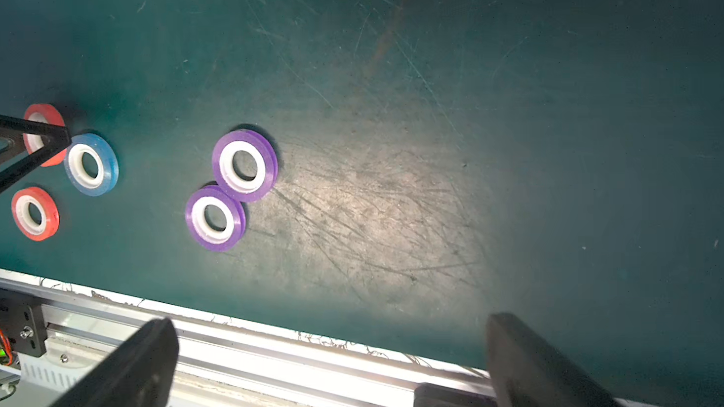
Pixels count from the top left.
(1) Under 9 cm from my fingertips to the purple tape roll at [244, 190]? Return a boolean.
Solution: False
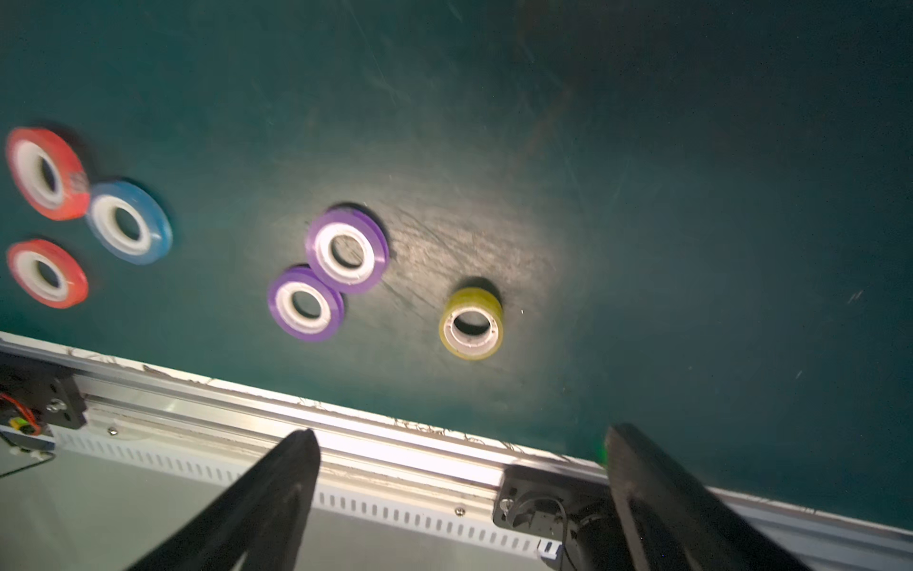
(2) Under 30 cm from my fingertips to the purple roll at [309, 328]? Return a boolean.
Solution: True
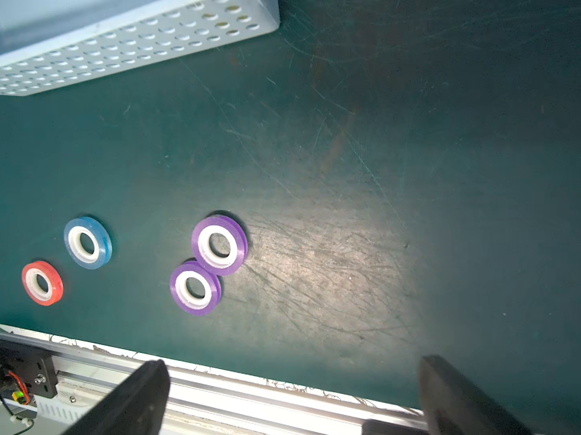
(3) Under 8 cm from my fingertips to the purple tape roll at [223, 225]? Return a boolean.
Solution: False
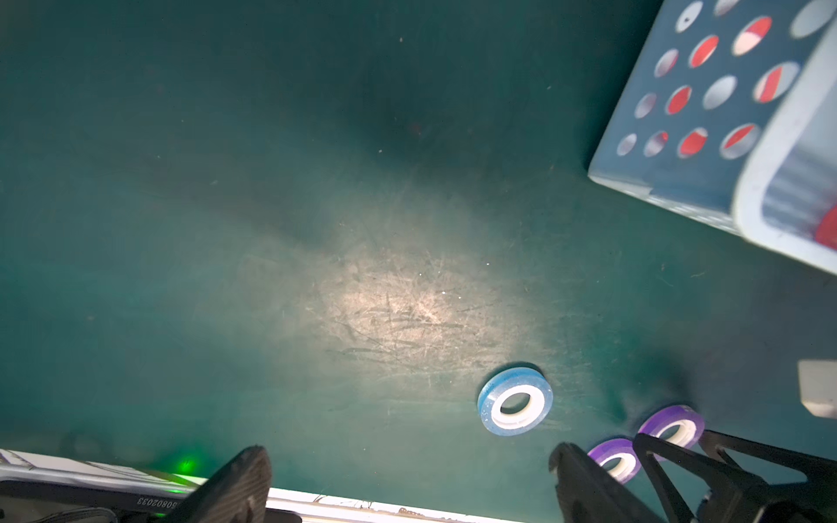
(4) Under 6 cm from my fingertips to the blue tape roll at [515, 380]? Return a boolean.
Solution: False
